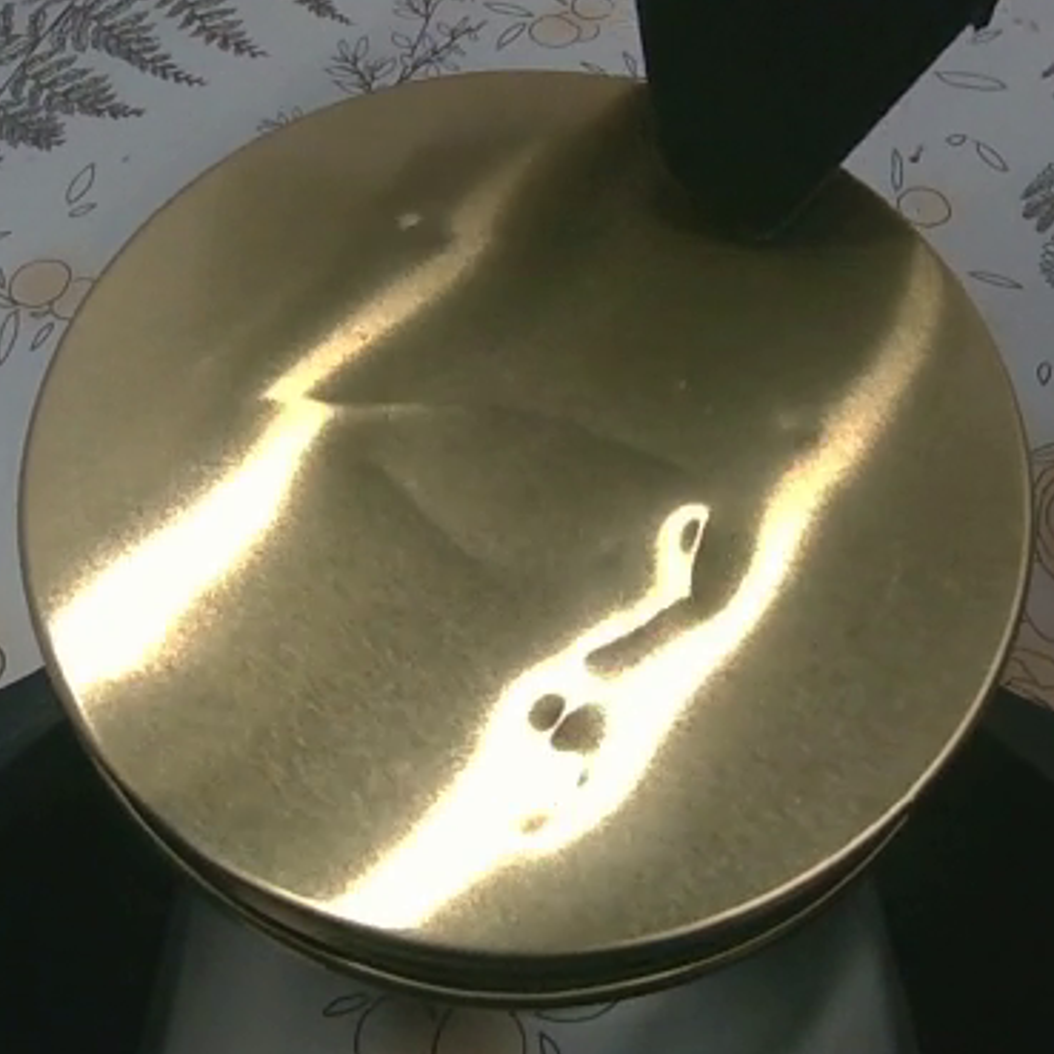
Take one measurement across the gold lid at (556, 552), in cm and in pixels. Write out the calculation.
Physical size ≈ 7.9 cm
Edge pixels: (67, 339), (962, 729)
Apparent size = √((962 − 67)² + (729 − 339)²) = 976 px
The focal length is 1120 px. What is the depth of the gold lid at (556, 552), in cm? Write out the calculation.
Depth = focal length × physical size ÷ apparent size = 1120 × 7.9 ÷ 976 = 9.1 cm
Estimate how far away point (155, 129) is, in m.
0.20
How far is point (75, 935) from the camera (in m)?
0.10
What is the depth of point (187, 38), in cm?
21.0
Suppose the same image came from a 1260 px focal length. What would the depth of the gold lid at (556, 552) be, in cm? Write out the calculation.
Depth = focal length × physical size ÷ apparent size = 1260 × 7.9 ÷ 976 = 10.2 cm
